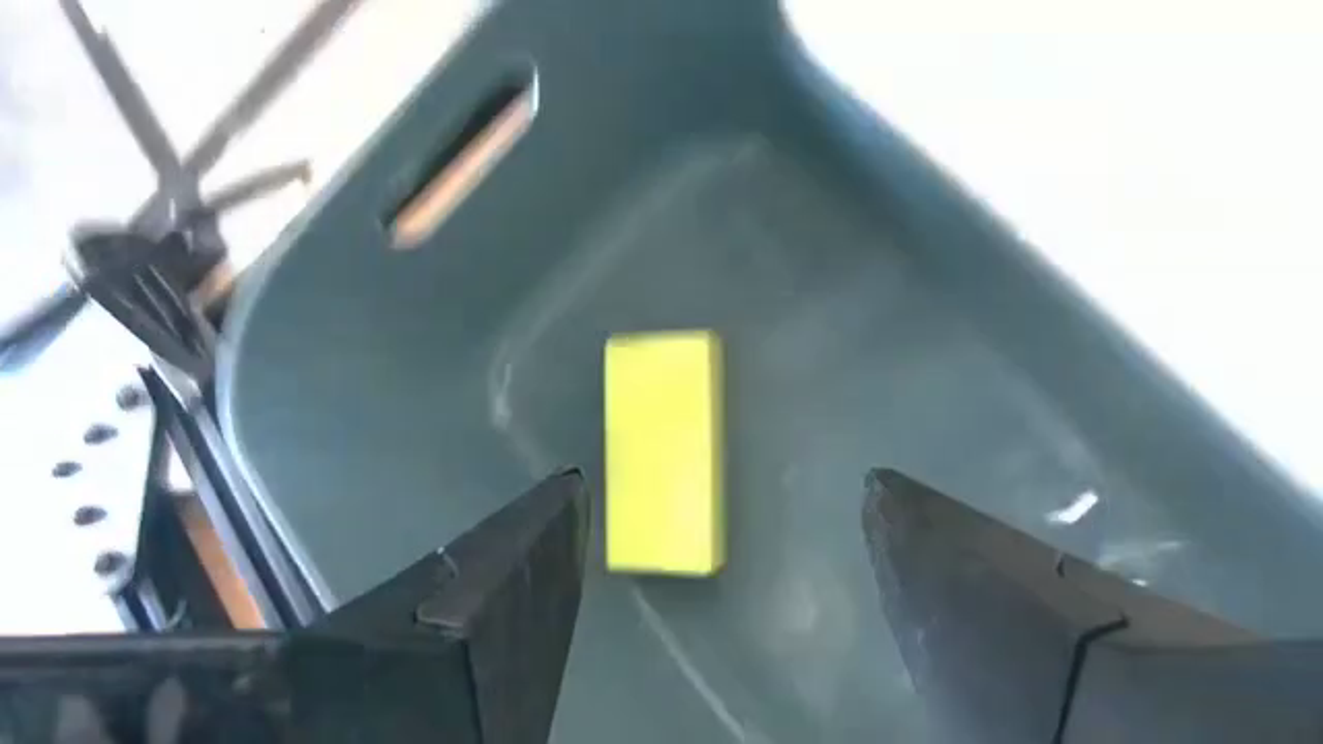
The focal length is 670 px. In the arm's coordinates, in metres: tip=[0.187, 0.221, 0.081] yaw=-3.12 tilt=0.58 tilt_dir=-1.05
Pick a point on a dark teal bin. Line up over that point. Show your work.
Dark teal bin: at (993, 373)
Spot straight below the gripper: (794, 490)
Offset right in the image ≈ 0.053 m
Offset up in the image ≈ 0.030 m
Image right, in the arm's axes = (cos(yaw), sin(yaw)) = (cos(-3.12), sin(-3.12)) = (-1.000, -0.022)
Image up, in the arm's axes = (-sin(yaw), cos(yaw)) = (0.022, -1.000)
Move = offset right × image right + offset up × image up = 0.053 × (-1.000, -0.022) + 0.030 × (0.022, -1.000) = (-0.052, -0.031) m
New position = tip + move = (0.187, 0.221) + (-0.052, -0.031) = (0.135, 0.190) m
Distance to move = √((-0.052)² + (-0.031)²) = 0.061 m
Already lined up (within 0.02 m)? 0.061 ≥ 0.02, so no
